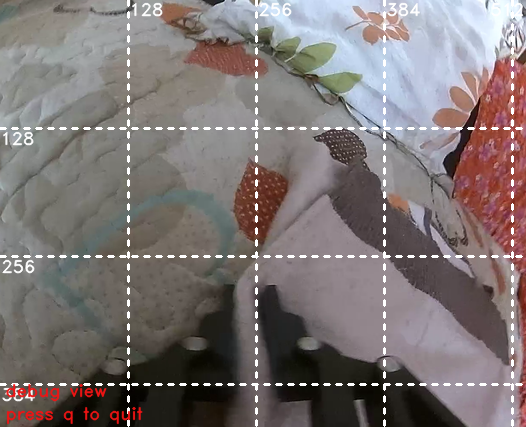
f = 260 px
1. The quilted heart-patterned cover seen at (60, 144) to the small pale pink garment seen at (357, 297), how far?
19.5 cm
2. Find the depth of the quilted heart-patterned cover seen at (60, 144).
11.3 cm
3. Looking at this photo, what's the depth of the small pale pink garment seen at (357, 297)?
14.1 cm
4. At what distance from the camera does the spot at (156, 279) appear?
11.0 cm
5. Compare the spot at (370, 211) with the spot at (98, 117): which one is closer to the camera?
the spot at (98, 117)
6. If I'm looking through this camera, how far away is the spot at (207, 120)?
18.2 cm
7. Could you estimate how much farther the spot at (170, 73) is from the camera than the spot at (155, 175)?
5.1 cm
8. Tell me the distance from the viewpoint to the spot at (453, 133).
29.7 cm
